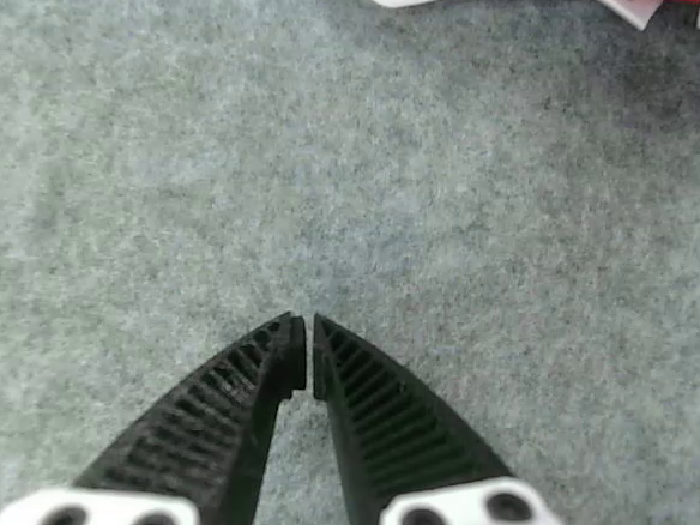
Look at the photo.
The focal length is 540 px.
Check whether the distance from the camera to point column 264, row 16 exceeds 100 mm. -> Yes.
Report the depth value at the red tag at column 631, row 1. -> Approx. 135 mm.
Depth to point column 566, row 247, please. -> Approx. 141 mm.
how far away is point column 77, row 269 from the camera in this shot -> Approx. 131 mm.
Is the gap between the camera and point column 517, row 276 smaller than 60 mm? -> No.
